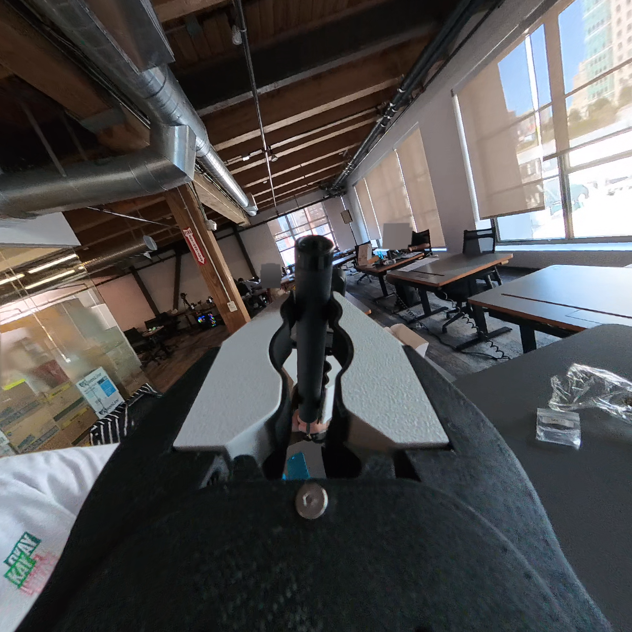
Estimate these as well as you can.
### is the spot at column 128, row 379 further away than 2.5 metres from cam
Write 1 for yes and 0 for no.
1

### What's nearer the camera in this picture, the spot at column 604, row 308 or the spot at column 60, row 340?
spot at column 604, row 308

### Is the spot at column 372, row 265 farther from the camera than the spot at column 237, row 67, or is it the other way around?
spot at column 372, row 265

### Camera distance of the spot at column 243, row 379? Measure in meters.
0.08

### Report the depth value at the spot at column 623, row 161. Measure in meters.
2.66

